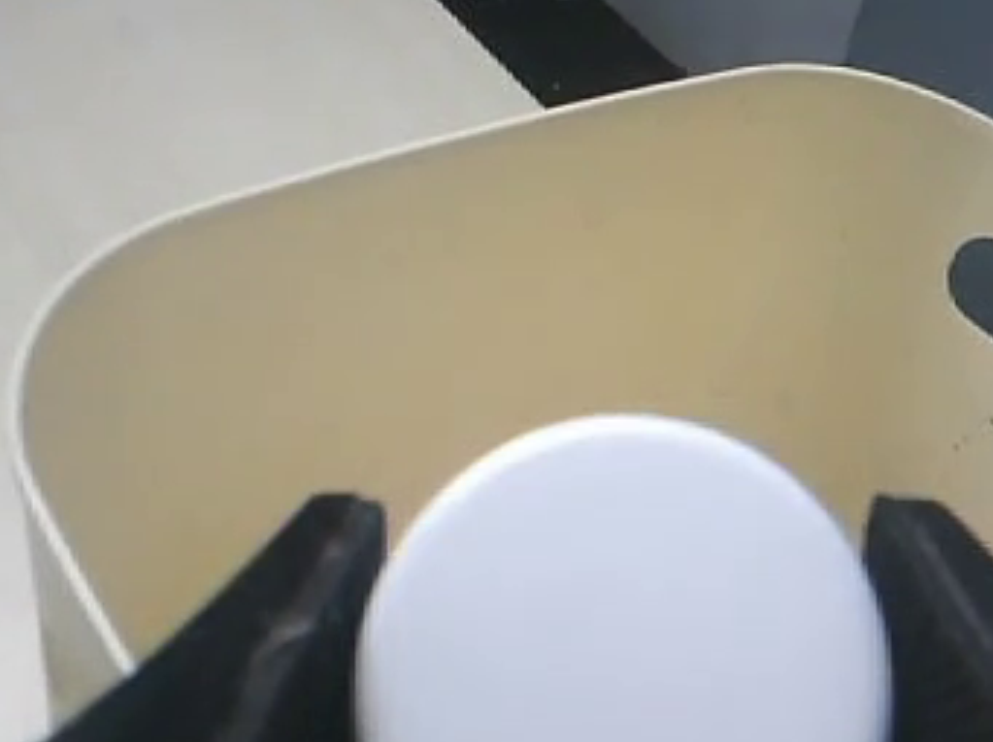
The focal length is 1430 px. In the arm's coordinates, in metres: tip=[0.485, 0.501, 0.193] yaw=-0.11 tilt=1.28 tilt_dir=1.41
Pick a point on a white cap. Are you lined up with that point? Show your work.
White cap: at (618, 685)
Where the gripper would land if it went straight down: below the image
Gap right in the image ≈ -0.004 m
Gap up in the image ≈ -0.022 m, after correcting for the viewing angle (in raw pixels, the point is above the landing spot)
Image right, in the arm's axes = (cos(yaw), sin(yaw)) = (cos(-0.11), sin(-0.11)) = (0.994, -0.110)
Image up, in the arm's axes = (-sin(yaw), cos(yaw)) = (0.110, 0.994)
Move = gap right · image right + gap up · image up = -0.004 · (0.994, -0.110) + (-0.022) · (0.110, 0.994) = (-0.006, -0.021) m
Target = tip + move = (0.485, 0.501) + (-0.006, -0.021) = (0.479, 0.480) m
Distance to move = √((-0.006)² + (-0.021)²) = 0.022 m
Lined up (within 0.02 m)? 0.022 ≥ 0.02, so no
